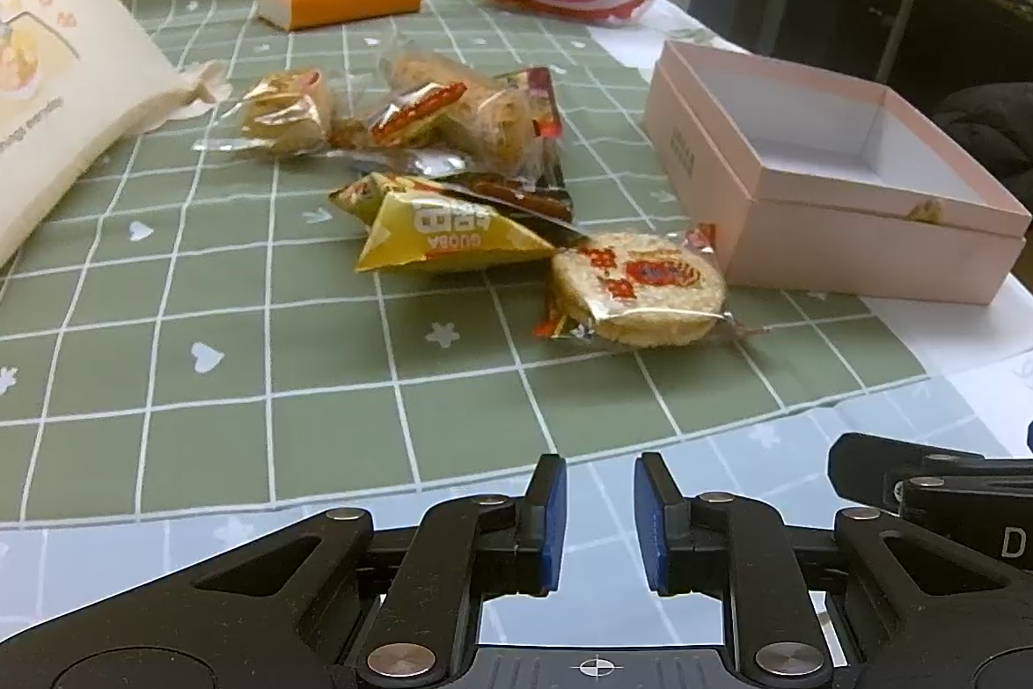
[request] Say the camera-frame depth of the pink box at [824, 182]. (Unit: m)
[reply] 0.31
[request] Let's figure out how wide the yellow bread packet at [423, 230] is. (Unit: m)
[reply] 0.03
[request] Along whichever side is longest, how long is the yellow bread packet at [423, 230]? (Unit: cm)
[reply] 7
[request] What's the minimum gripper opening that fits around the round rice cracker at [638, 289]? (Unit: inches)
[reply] 3
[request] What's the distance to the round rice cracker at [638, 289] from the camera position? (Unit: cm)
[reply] 28
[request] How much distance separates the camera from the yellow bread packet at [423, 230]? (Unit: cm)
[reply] 26
